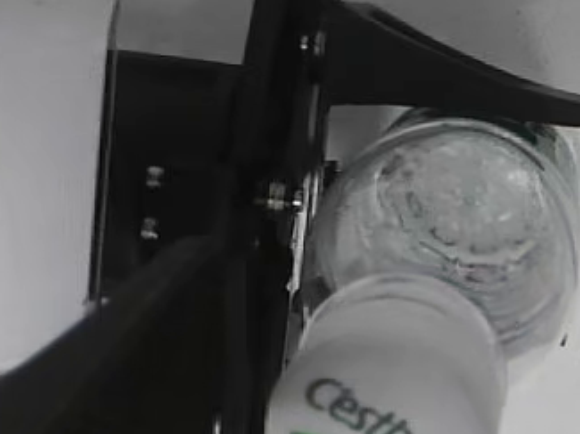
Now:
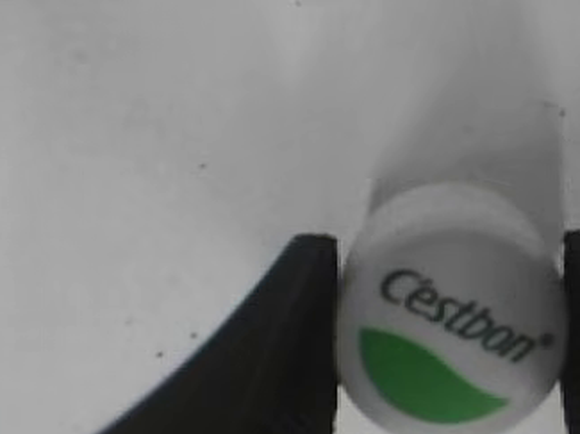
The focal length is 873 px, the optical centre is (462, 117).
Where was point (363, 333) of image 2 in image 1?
moved
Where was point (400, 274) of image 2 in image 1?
moved
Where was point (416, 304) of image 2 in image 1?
moved
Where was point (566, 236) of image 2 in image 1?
on the gripper
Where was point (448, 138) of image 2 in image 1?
out of view
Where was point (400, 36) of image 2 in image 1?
out of view
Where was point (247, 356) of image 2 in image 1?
on the gripper
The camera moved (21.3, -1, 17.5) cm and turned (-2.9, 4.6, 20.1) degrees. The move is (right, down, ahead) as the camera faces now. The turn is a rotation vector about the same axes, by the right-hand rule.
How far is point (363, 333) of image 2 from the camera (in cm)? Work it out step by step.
Same point in image 1: it moved, so can't triangulate
Estimated depth: about 10.9 cm
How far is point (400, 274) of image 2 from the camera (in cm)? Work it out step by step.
Same point in image 1: it moved, so can't triangulate
Estimated depth: about 10.9 cm
